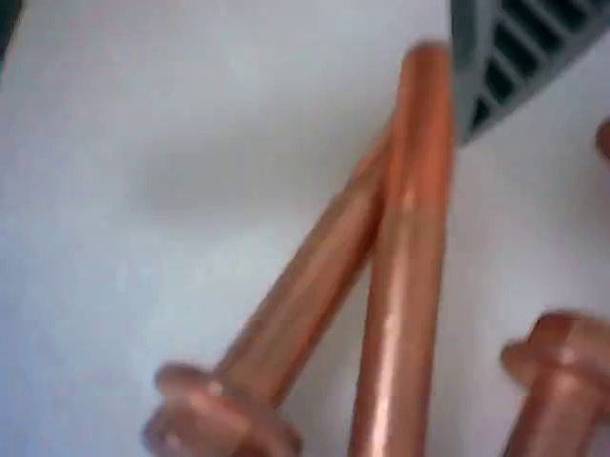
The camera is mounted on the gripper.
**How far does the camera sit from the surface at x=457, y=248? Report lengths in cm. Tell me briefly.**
Maybe 14.6 cm.

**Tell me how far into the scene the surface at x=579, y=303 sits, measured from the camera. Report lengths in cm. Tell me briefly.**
Its depth is about 15.1 cm.

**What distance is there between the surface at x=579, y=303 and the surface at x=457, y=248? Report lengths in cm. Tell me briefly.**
My estimate is 4.8 cm.

